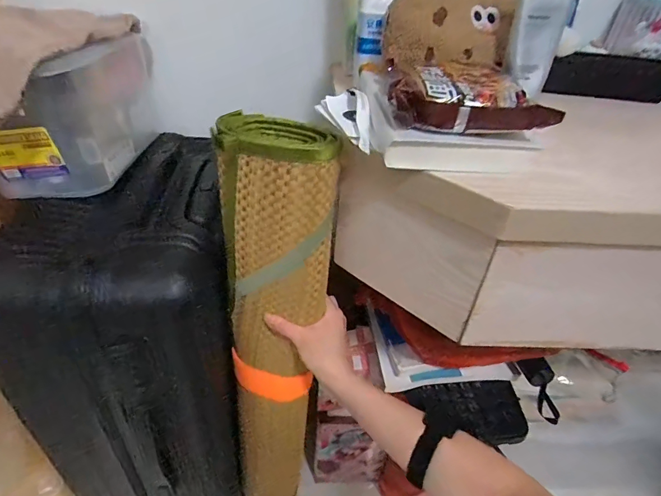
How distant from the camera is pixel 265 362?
0.586 meters

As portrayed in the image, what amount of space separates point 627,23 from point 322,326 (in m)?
0.663

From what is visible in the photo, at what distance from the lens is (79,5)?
2.260 feet

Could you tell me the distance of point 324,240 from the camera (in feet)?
1.545

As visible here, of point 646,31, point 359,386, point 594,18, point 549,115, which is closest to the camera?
point 549,115

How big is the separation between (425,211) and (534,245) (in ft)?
0.336

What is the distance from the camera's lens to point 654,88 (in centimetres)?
58.4

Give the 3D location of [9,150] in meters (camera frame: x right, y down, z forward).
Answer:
(-0.376, -0.114, 0.470)

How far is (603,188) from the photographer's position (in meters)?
0.746

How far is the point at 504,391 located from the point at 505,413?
3.1cm

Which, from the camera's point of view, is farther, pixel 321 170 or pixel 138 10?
pixel 138 10

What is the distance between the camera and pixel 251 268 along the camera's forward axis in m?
0.494

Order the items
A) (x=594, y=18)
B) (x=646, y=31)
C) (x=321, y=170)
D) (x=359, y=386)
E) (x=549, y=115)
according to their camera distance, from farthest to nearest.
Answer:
(x=594, y=18), (x=646, y=31), (x=359, y=386), (x=321, y=170), (x=549, y=115)

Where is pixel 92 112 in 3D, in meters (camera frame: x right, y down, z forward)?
(-0.295, -0.168, 0.497)

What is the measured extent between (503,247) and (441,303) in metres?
0.105

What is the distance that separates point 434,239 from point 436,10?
260mm

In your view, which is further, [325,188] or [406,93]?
[325,188]

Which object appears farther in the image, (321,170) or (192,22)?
(192,22)

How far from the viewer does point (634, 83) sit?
61.7 cm

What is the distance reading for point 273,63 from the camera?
73.4cm

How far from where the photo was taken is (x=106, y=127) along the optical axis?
52.3 cm

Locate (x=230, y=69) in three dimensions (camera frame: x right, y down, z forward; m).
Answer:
(-0.189, -0.337, 0.756)

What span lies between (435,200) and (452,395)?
344 mm
